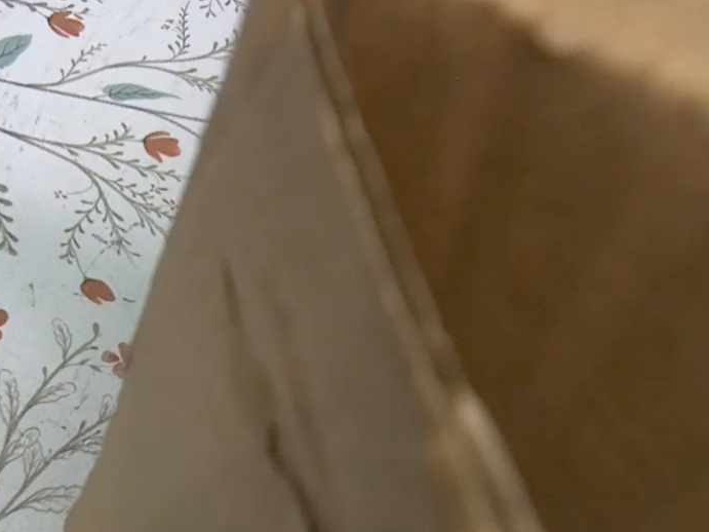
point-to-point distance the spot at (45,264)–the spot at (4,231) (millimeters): 18
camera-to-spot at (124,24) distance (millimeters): 308
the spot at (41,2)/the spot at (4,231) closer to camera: spot at (4,231)
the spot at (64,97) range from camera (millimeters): 266
